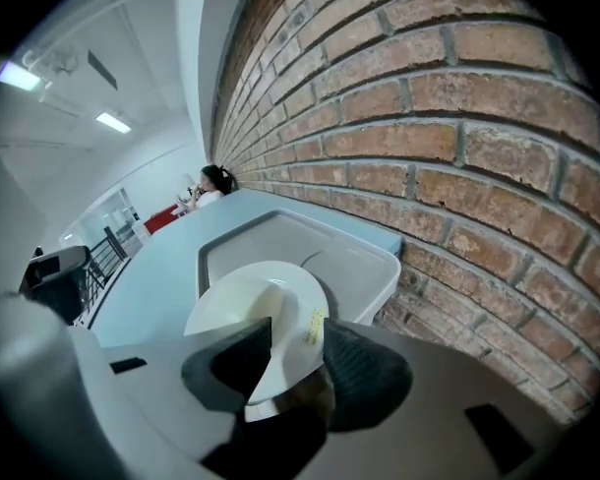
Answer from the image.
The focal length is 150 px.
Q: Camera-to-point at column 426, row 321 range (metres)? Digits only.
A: 0.238
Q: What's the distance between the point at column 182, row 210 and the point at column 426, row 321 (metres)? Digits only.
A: 2.151
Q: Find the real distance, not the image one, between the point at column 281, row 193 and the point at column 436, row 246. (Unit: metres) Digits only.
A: 0.537
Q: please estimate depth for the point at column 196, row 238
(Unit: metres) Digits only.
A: 0.464
